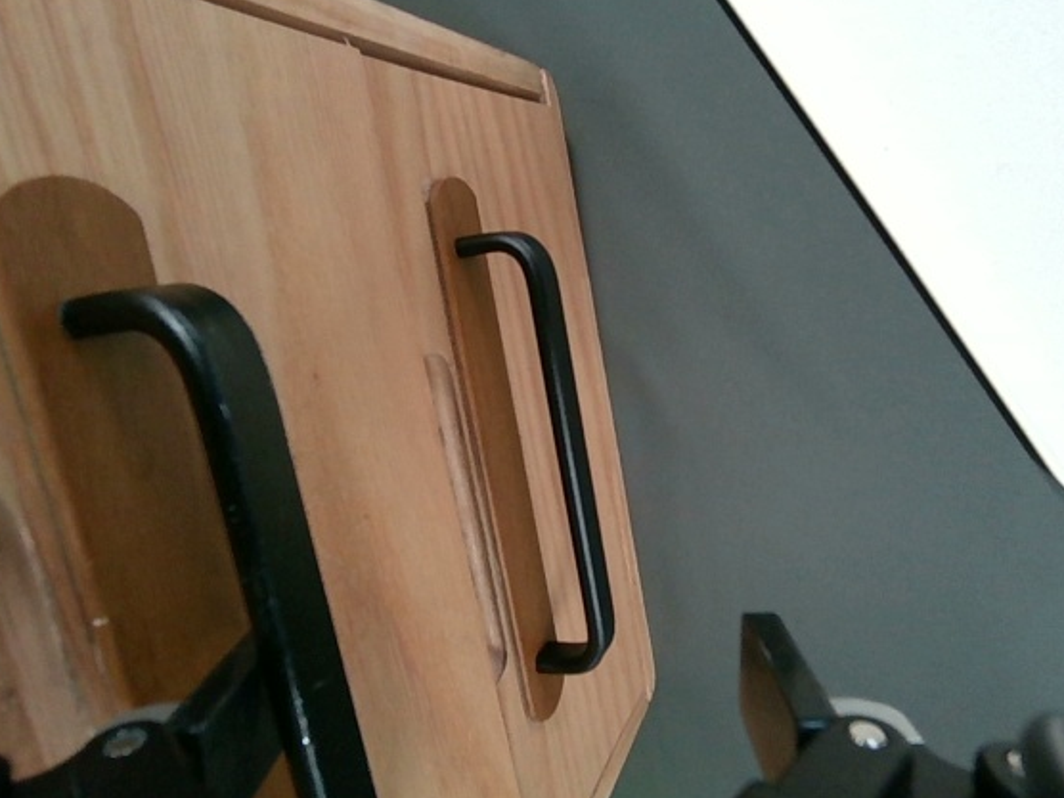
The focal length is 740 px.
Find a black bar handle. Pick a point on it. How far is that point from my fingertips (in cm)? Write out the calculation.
Where the fingertips would meet: at (515, 627), depth ≈ 15.5 cm
Black bar handle: at (190, 320), depth ≈ 12.0 cm
Ahead = object depth − fingertip depth = 12.0 − 15.5 = -3.5 cm
Right of the fingertips ≈ -5.1 cm
Down from the fingertips ≈ -6.2 cm
Distance = √(ahead² + right² + down²) = √((-3.5)² + (-5.1)² + (-6.2)²) = 8.8 cm
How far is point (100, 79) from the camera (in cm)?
14.3
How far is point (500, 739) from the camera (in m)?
0.257
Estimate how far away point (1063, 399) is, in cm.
31.2
